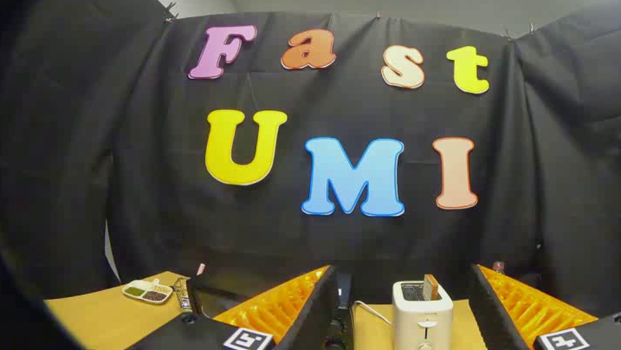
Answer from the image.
Operator: Can you estimate how far the point at (236,150) is from the point at (293,0)?
Options: 2.349 m | 4.138 m | 7.288 m | 1.334 m
Robot: 2.349 m
Operator: What's the 3D distance the point at (231,236) to the point at (324,56)?
Options: 0.888 m | 0.397 m | 0.594 m | 0.266 m
Robot: 0.888 m
Operator: Which would the camera see as farther away: the point at (236,150) or the point at (494,324)?
Options: the point at (494,324) | the point at (236,150)
Robot: the point at (236,150)
Operator: Find the distance between the point at (231,236) and the camera.
Options: 2.101 m | 0.999 m
Robot: 0.999 m
Operator: what depth is the point at (344,23) at
Options: 1.131 m | 0.724 m
Robot: 1.131 m
Operator: Which one is deeper in the image, the point at (582,119) or the point at (293,0)?
Options: the point at (582,119) | the point at (293,0)
Robot: the point at (293,0)
Operator: Distance of the point at (324,56) from the lens?
Options: 0.544 m | 1.111 m | 2.269 m | 0.267 m
Robot: 1.111 m
